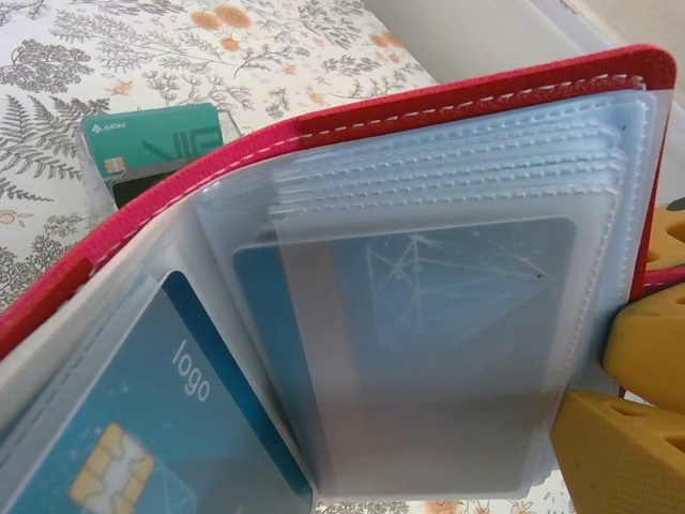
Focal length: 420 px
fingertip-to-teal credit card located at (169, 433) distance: 3.9 centimeters
